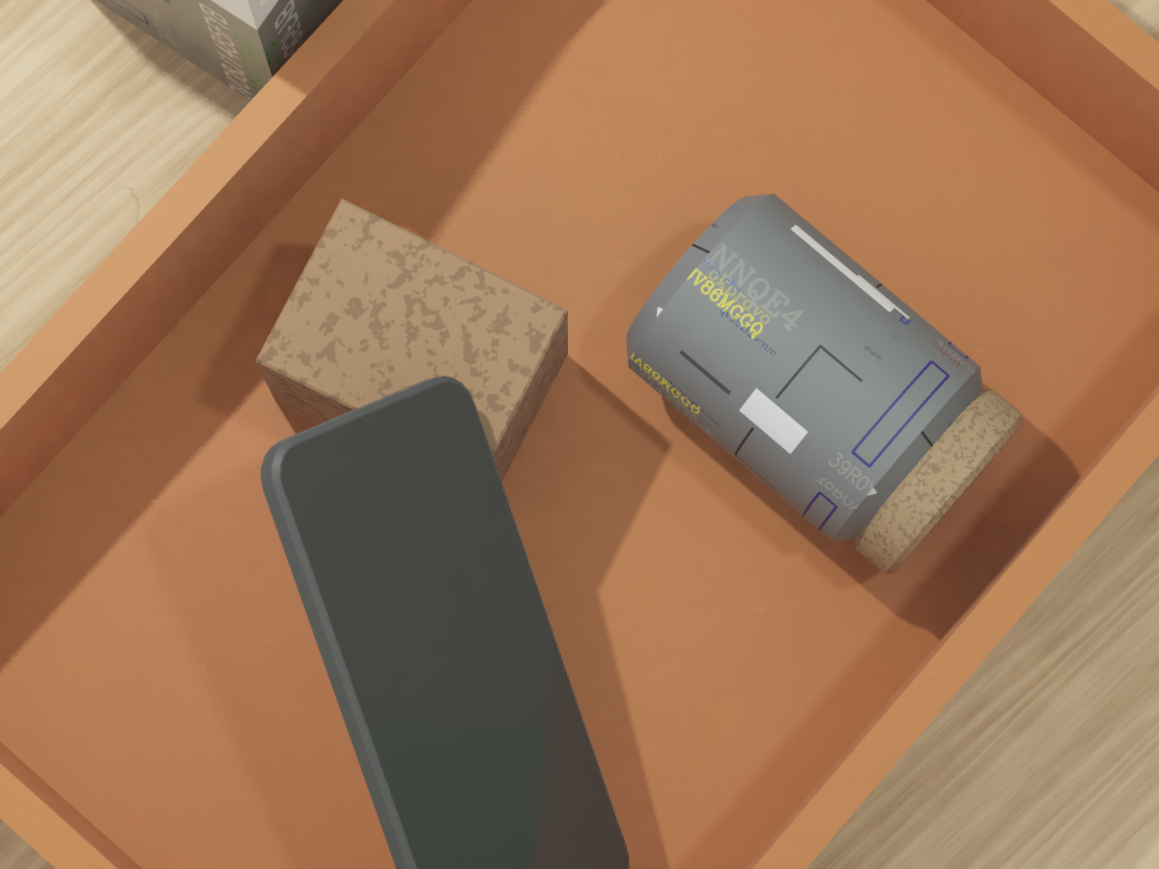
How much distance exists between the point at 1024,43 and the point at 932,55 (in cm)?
3.7

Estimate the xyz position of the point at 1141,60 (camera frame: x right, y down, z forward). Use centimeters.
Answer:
(16.1, -10.7, 89.2)

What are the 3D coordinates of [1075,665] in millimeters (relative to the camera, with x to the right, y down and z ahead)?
(149, 70, 937)

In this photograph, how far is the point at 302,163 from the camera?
93.9cm

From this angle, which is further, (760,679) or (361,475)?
(760,679)

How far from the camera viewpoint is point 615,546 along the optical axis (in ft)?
3.083

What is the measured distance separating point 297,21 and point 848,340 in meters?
0.184

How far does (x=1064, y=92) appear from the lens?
3.108ft

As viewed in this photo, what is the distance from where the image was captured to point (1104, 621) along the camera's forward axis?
94.0cm

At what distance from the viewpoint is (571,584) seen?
36.92 inches

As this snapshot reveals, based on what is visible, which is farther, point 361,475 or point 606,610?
point 606,610

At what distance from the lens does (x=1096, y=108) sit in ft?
3.081

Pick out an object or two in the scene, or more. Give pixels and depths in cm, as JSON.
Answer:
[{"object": "jar", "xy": [819, 379], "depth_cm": 88.2}]

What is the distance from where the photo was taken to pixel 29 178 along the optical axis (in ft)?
3.155

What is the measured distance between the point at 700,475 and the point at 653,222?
80 millimetres

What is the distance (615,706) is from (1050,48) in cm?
23.5

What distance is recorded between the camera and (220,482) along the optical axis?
0.943 metres
